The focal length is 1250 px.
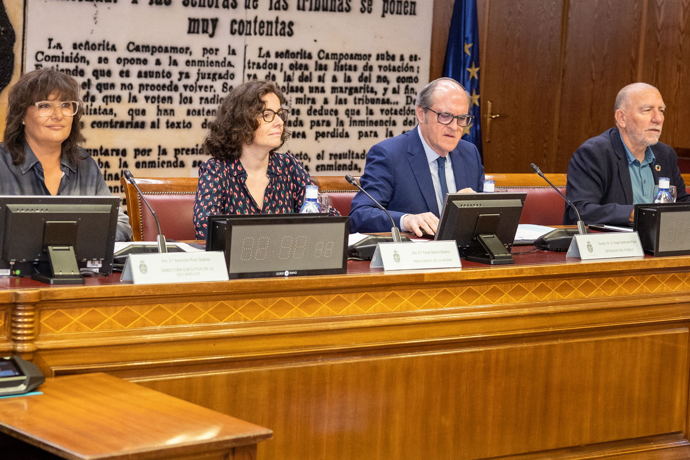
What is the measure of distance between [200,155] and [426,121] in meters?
2.09

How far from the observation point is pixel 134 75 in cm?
604

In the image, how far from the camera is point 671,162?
5.20 meters

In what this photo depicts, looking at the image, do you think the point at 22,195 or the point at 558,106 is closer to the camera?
the point at 22,195

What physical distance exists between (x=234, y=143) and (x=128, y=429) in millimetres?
1833

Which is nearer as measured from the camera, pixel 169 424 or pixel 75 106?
pixel 169 424

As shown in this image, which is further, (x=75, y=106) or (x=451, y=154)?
(x=451, y=154)

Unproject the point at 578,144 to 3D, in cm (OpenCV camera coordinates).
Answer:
(145, -54, 791)

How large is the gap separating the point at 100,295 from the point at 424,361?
3.31ft

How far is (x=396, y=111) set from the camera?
7028 millimetres

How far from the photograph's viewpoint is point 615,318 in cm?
391

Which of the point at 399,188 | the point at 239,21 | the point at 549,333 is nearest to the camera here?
the point at 549,333

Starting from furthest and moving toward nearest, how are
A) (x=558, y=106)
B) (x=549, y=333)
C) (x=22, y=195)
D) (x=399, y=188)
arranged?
(x=558, y=106), (x=399, y=188), (x=549, y=333), (x=22, y=195)

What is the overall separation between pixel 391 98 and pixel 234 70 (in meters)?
1.04

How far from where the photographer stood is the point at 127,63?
19.7 ft

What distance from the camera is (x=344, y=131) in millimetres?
6841

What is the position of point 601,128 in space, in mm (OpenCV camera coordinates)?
(1579, -629, 7845)

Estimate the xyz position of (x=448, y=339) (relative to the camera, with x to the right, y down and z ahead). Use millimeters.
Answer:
(286, 303, 3539)

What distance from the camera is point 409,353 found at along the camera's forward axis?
348cm

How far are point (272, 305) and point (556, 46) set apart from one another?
15.9ft

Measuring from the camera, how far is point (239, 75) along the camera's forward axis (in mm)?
6401

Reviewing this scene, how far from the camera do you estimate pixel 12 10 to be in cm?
560

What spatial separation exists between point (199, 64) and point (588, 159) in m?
2.22
